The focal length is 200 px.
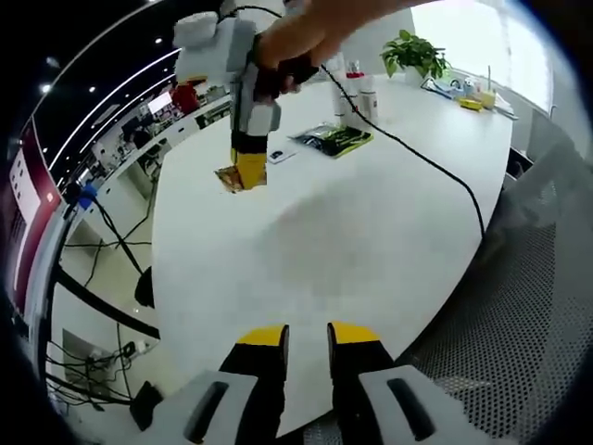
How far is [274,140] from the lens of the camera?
43.1 centimetres

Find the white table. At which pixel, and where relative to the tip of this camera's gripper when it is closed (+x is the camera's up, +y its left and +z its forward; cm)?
(351, 250), offset (3.3, -5.1, 7.5)

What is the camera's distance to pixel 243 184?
19.6 centimetres

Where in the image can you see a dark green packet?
[335,139]

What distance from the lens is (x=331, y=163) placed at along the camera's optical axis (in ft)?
1.022

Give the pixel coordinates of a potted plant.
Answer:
(413, 52)

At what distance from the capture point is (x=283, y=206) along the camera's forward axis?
0.267m

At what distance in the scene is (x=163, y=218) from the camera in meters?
0.340

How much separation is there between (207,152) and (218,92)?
405.5 cm

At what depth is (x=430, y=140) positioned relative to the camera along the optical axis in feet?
1.028

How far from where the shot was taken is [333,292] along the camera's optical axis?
17.6 cm

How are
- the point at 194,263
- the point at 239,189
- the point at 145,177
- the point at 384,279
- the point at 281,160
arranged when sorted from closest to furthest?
the point at 384,279, the point at 239,189, the point at 194,263, the point at 281,160, the point at 145,177

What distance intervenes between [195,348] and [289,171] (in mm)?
295

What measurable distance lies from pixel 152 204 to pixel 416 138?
3070mm

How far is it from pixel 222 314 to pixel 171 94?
16.868ft

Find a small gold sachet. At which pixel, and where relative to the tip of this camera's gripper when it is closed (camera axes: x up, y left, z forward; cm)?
(230,179), offset (10.9, 7.7, 6.7)

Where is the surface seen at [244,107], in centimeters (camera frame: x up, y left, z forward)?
(11.3, 5.4, 14.2)

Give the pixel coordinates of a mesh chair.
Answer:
(523,306)

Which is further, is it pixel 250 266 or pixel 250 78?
pixel 250 266

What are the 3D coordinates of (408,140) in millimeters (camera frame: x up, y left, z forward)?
(189, -207, 323)

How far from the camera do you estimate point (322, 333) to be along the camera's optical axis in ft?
0.503

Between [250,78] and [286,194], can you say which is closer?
[250,78]
